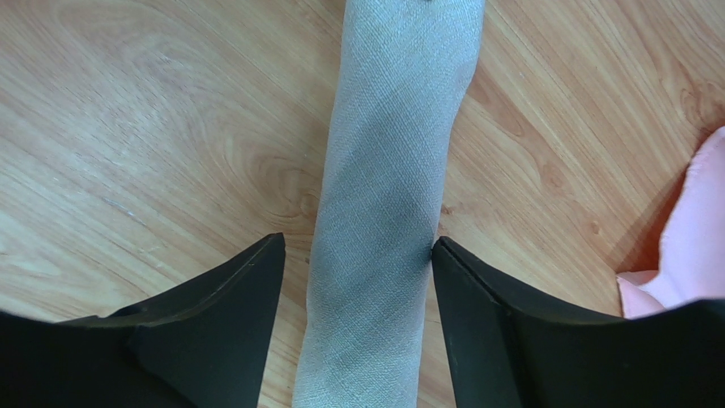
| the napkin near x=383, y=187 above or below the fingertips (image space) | above |
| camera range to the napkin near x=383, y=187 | 13.7cm |
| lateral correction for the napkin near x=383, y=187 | 1.0cm to the right |
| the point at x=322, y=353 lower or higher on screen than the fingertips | lower |
